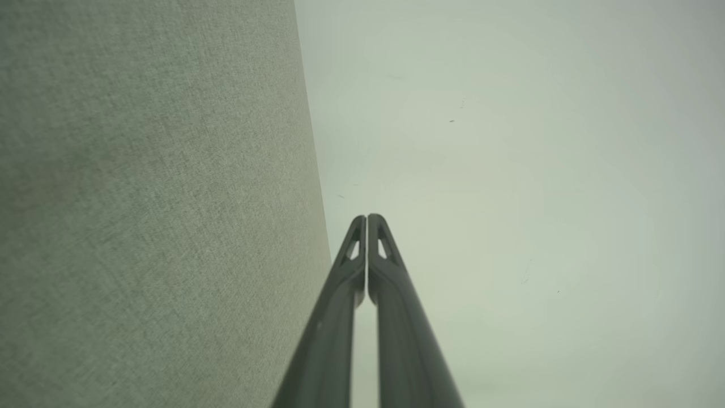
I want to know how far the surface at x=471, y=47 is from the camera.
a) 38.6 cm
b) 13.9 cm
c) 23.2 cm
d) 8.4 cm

a) 38.6 cm

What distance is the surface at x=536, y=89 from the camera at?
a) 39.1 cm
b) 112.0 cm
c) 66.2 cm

a) 39.1 cm

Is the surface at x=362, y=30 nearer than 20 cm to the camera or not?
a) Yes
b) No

b) No

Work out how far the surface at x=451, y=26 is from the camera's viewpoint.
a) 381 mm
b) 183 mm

a) 381 mm

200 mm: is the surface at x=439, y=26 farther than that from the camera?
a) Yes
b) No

a) Yes

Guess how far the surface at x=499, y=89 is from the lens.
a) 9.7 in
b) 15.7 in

b) 15.7 in

